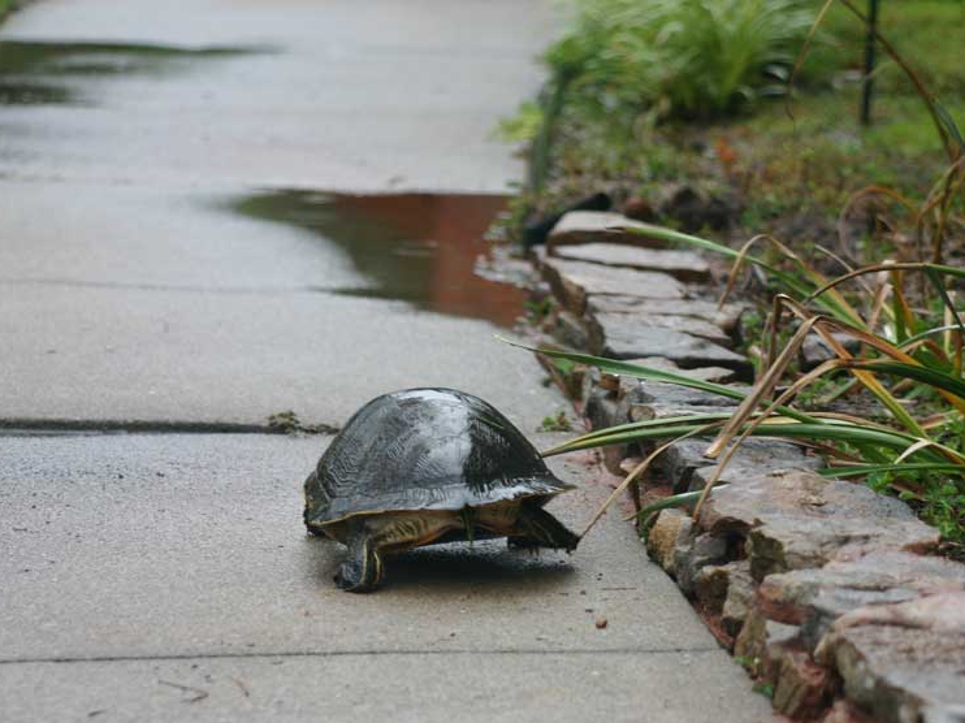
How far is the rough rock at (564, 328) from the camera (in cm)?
625.0
